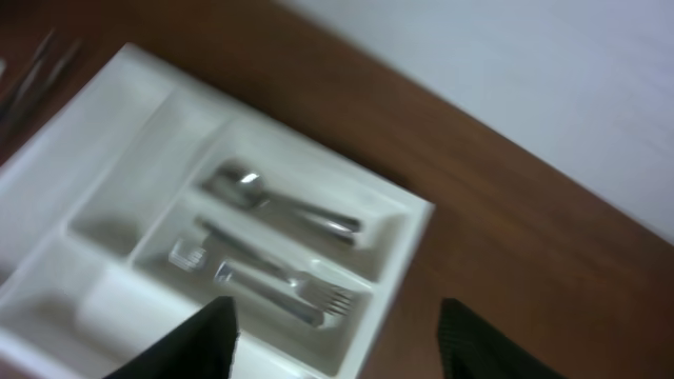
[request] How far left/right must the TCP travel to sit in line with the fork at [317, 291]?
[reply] 0.021m to the left, more or less.
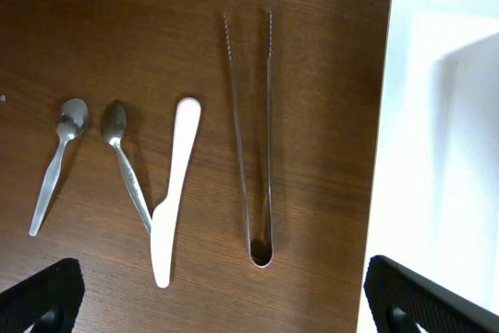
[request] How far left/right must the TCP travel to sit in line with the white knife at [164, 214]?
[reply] 0.056m to the left, more or less.
